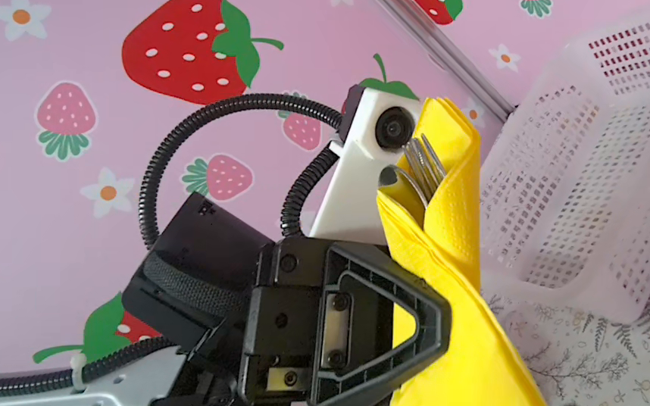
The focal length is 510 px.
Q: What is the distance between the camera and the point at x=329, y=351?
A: 226 millimeters
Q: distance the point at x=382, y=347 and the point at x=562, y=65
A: 550 millimeters
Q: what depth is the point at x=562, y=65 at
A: 627 millimeters
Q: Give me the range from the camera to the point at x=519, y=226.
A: 612 millimeters
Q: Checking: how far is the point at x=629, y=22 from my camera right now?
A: 524 millimeters
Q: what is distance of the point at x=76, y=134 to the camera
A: 775 millimeters
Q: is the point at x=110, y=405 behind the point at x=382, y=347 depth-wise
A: yes
